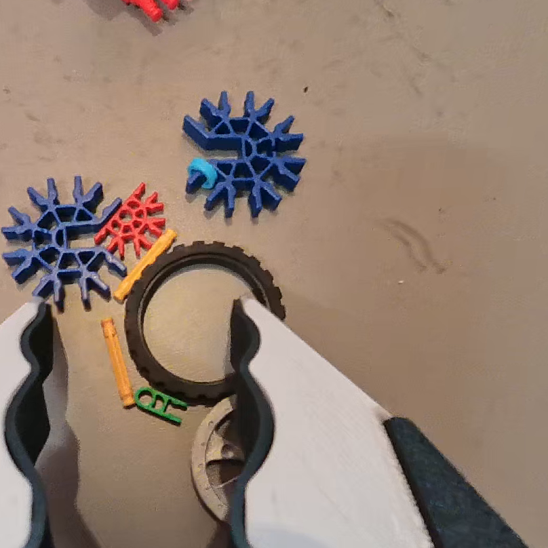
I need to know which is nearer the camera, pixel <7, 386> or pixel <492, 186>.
The nearer one is pixel <7, 386>.
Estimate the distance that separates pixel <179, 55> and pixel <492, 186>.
Around 4.1 inches, point to point.
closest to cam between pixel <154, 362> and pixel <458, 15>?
Pixel <154, 362> is nearer.
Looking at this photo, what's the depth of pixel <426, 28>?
About 8.0 inches.
